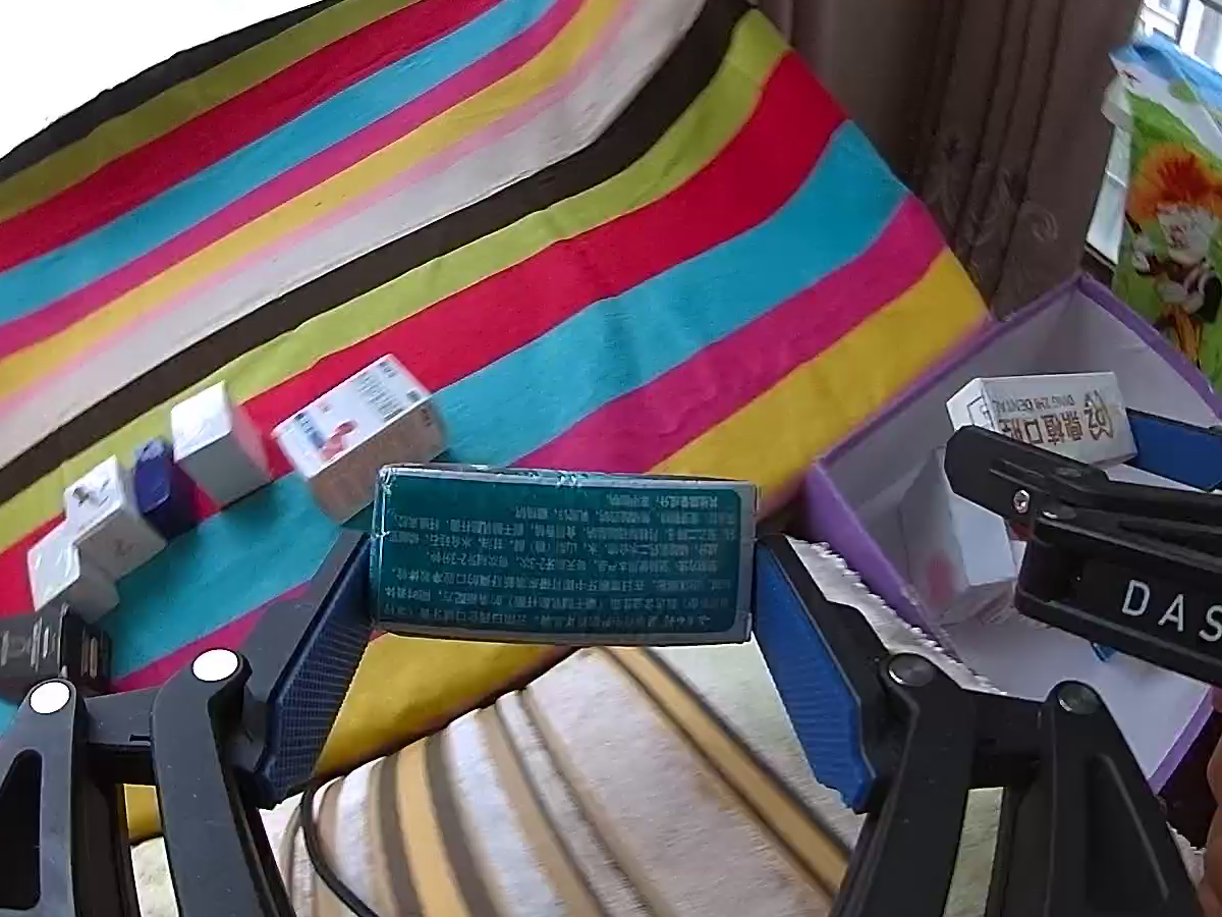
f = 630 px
Question: For a robot that picked up the plain white box at <217, 443>, which way would it carry it to reach the teal box at <478, 553>, left or right in the frame?
Answer: Right.

Question: If the striped cloth at <568, 181> stays put, which way does the plain white box at <217, 443> go to reach it, right or left?
Answer: Right.

Question: Along the camera's depth axis, is the striped cloth at <568, 181> closer or farther than the plain white box at <217, 443>?
Answer: Farther.

Question: Which way does the teal box at <478, 553> need to move relative to the camera to reach the plain white box at <217, 443>, farther or closer?
Answer: Farther.

Question: is the teal box at <478, 553> down or up from the striped cloth at <568, 181> in the photo? one word answer
Answer: Down.

